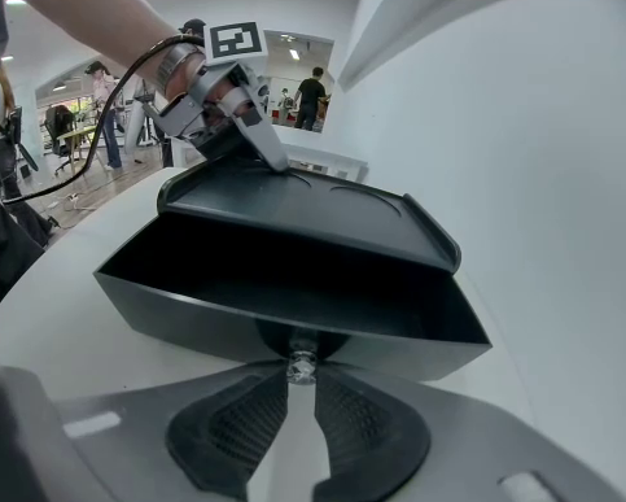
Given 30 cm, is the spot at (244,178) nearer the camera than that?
Yep.

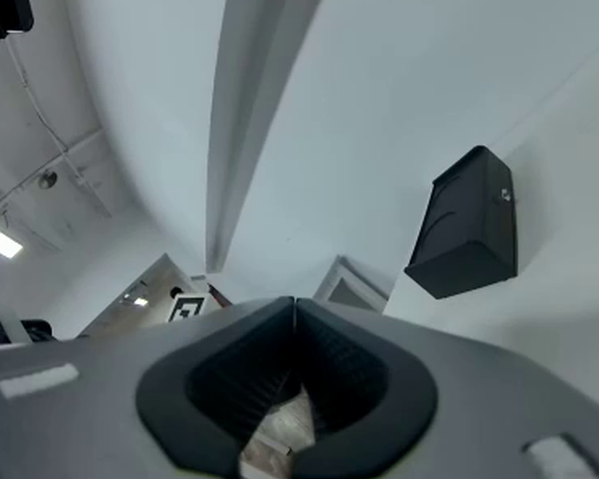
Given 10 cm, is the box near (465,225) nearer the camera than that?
Nope.

